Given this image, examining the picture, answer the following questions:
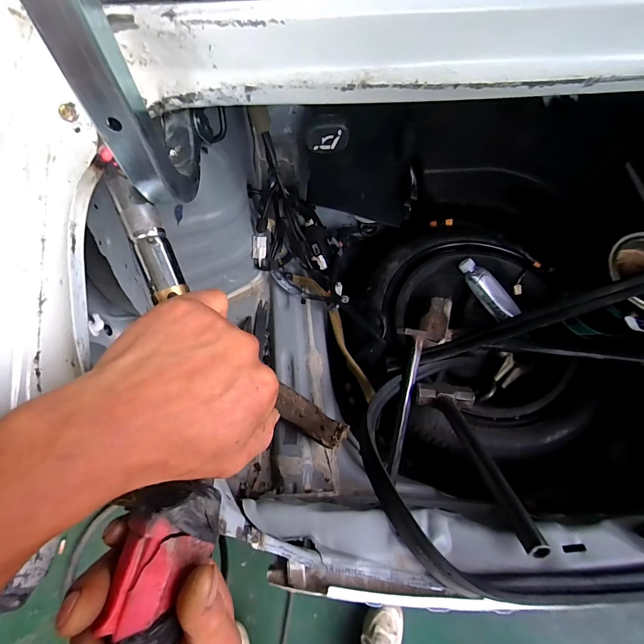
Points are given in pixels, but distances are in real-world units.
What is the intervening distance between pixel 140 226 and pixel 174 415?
0.12 meters

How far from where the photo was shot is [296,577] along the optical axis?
1.834 ft

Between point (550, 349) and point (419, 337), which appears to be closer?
point (419, 337)

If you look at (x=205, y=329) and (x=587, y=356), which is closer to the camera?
(x=205, y=329)

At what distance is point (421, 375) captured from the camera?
702mm

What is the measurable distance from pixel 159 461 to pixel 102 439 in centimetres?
2.8

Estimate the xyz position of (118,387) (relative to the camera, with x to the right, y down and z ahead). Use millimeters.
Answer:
(-95, 31, 155)

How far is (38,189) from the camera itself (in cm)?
21.9

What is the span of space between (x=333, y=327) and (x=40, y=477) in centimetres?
65.7

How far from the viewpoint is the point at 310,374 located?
2.343ft

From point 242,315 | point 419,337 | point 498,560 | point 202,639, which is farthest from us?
point 242,315

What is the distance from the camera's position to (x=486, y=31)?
0.672ft

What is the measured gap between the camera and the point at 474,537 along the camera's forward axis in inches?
16.73

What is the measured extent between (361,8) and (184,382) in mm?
221

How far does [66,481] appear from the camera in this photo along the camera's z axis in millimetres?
132

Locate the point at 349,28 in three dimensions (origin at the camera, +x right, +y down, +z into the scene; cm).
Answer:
(1.4, -16.3, 20.1)

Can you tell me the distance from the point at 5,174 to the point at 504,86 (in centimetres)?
30.2

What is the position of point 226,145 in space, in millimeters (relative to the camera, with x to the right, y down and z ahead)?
(-163, -295, 587)

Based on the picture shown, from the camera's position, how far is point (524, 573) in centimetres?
39.1

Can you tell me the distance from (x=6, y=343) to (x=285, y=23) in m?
0.24

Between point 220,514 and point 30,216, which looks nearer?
point 30,216

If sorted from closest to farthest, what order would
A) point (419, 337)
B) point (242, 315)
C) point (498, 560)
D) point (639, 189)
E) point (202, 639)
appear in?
point (202, 639)
point (498, 560)
point (419, 337)
point (242, 315)
point (639, 189)

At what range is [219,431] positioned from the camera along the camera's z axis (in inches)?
6.63
